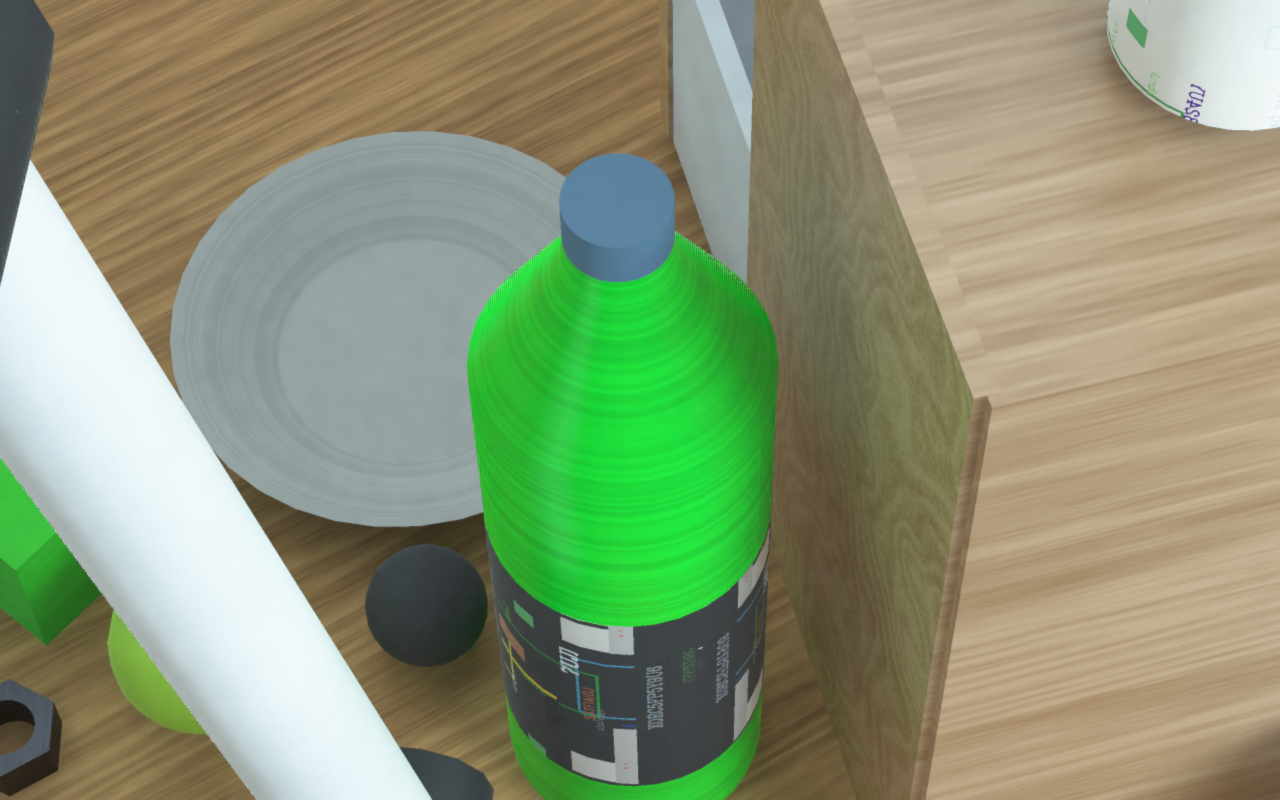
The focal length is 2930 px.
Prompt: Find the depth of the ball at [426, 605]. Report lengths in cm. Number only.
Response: 100.3

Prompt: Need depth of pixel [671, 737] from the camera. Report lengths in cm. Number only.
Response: 94.0

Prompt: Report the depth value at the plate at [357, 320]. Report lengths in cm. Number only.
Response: 110.8

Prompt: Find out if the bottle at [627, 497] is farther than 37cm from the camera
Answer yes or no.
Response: yes

